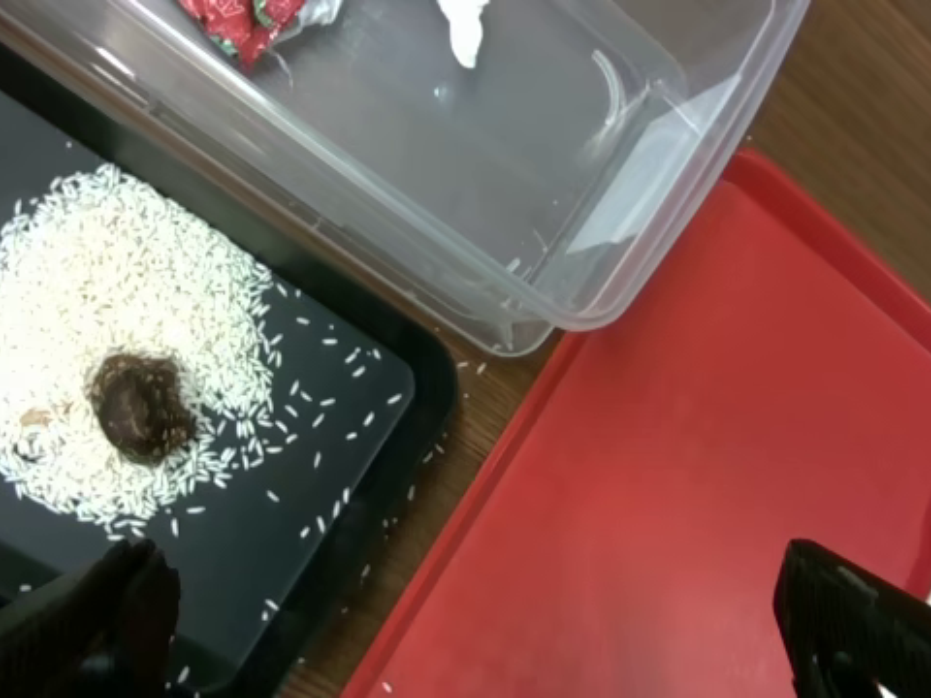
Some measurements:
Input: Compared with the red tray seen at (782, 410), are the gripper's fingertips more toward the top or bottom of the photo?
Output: Bottom.
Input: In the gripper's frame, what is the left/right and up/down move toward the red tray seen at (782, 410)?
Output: Right: 16.9 centimetres, down: 10.9 centimetres.
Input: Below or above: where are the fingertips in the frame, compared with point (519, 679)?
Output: Above.
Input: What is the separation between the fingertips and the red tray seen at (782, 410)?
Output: 30.3 centimetres.
